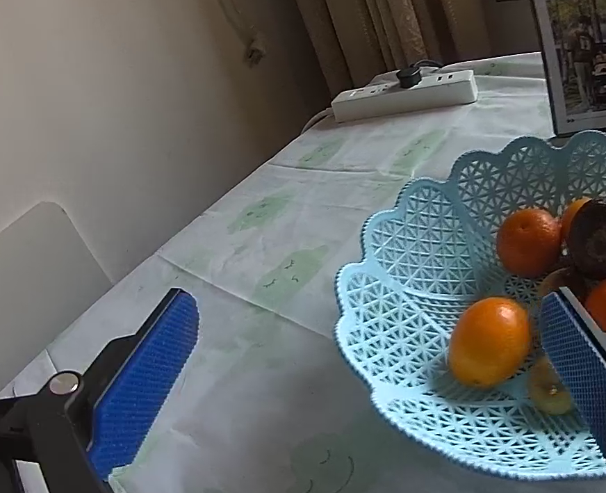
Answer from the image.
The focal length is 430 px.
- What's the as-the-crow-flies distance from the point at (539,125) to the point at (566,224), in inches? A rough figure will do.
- I get 8 inches.
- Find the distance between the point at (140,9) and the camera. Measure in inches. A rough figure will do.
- Depth: 24 inches.
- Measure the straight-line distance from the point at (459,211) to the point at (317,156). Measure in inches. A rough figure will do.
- About 10 inches, straight-line.
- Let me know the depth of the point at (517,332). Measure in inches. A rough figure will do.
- It's 7 inches away.
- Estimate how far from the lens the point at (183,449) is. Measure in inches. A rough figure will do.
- Roughly 9 inches from the viewpoint.
